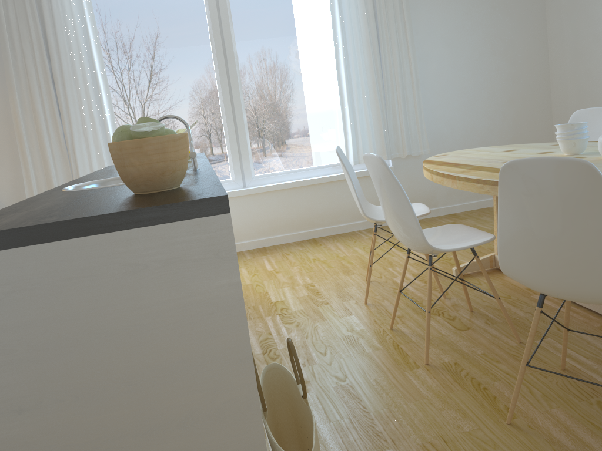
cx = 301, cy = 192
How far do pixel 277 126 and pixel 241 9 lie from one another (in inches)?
41.0

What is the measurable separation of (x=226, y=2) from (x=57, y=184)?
205cm

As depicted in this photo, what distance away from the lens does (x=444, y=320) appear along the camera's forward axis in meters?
2.60

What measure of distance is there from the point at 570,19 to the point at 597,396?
12.7 feet

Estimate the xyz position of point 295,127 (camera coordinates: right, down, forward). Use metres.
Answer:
(-0.05, -0.59, 4.68)

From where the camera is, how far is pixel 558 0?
4768mm

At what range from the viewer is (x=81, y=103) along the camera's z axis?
4.11 m

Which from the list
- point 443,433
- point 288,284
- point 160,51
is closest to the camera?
point 443,433

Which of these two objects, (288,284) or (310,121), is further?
(310,121)

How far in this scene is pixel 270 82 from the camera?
4.59m

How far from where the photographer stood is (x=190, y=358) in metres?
1.13

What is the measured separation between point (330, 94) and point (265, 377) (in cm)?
341

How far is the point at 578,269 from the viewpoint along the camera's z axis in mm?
1466

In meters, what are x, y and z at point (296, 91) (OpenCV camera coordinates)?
(-0.04, -0.90, 4.64)

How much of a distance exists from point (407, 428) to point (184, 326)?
1.04 m

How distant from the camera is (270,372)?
66.3 inches

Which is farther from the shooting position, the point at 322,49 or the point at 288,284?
the point at 322,49

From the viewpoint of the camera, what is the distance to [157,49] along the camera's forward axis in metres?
4.37

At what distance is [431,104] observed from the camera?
482cm

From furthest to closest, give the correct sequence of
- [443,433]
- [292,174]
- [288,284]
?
1. [292,174]
2. [288,284]
3. [443,433]

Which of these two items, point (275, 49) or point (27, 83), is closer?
point (27, 83)

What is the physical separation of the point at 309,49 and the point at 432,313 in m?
2.77

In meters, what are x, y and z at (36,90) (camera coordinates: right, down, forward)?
(-2.06, -0.80, 4.06)
